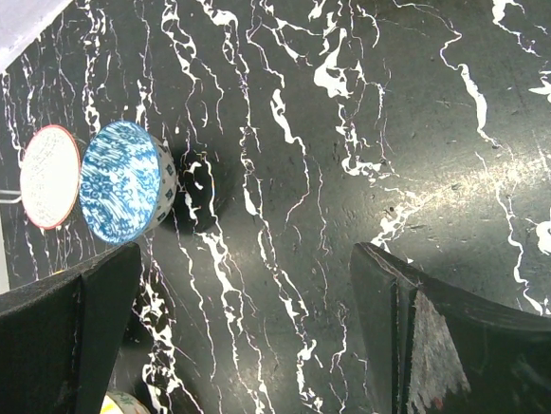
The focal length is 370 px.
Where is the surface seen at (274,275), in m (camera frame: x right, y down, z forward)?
(-0.001, 0.061, 0.331)

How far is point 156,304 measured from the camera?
39.8cm

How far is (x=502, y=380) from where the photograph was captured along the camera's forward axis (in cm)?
6.3

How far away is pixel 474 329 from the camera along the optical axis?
0.228ft

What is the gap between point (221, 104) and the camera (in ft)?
1.199

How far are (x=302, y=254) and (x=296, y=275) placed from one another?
0.064ft

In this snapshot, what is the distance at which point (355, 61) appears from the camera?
0.302 m

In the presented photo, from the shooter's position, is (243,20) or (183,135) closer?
(243,20)

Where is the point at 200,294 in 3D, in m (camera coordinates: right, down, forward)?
(-0.075, 0.087, 0.370)

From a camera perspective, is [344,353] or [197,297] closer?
[344,353]

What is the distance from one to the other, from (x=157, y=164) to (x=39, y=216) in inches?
7.71

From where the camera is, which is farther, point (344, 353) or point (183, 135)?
point (183, 135)

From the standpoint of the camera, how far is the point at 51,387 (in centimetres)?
8.1

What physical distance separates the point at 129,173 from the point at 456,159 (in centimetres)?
31.8

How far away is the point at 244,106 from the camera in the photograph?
0.353 m

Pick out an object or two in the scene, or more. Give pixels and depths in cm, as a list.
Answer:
- blue bowl (122,179): 40.2 cm

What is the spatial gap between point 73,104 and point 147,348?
0.329 m

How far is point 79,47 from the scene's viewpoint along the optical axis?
0.485 meters
